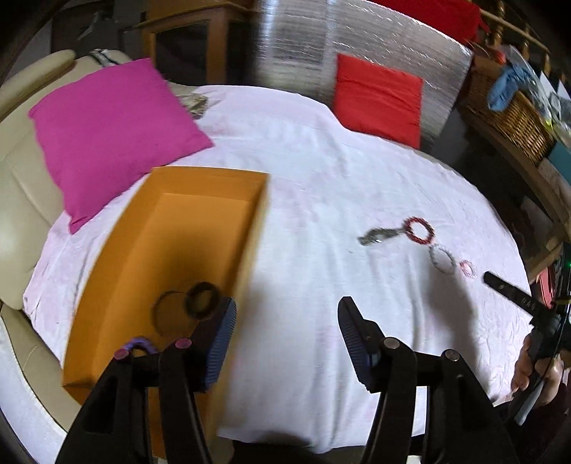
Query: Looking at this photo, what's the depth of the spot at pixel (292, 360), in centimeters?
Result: Somewhere near 22 cm.
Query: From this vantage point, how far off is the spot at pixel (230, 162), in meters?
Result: Maybe 0.43 m.
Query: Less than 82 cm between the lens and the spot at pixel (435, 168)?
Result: Yes.
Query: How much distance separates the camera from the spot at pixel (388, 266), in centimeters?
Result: Roughly 31 cm.
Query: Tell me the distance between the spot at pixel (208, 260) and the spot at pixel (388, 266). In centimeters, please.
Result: 26 cm or so.
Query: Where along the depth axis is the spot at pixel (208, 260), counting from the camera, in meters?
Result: 0.28 m.
